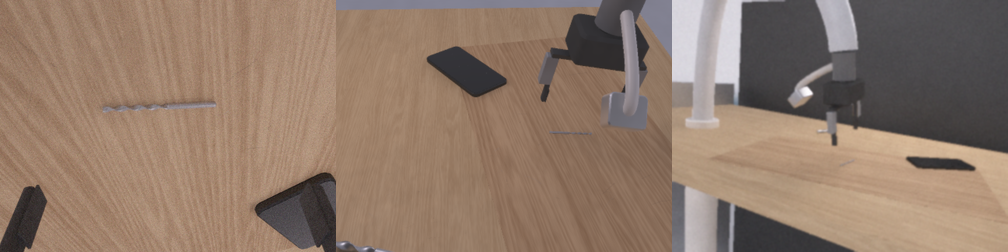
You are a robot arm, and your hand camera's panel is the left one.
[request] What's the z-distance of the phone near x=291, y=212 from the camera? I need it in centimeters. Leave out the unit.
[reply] 27.5
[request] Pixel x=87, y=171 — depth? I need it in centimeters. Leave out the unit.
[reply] 19.2
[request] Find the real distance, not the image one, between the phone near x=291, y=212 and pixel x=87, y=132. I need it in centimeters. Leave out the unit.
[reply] 20.5
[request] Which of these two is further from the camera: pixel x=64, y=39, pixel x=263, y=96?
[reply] pixel x=263, y=96
